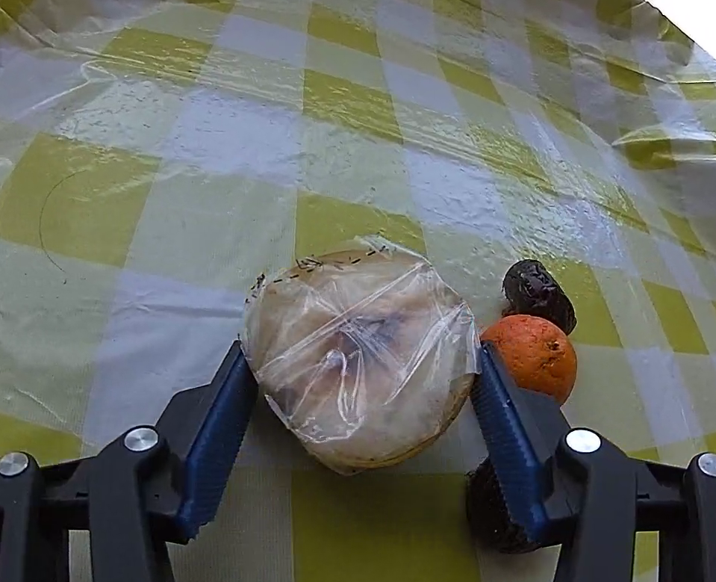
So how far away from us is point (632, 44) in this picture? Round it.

18 inches.

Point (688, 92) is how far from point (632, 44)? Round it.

4 inches.

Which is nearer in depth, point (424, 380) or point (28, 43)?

Point (424, 380).

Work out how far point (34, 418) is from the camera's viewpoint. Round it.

4 inches.

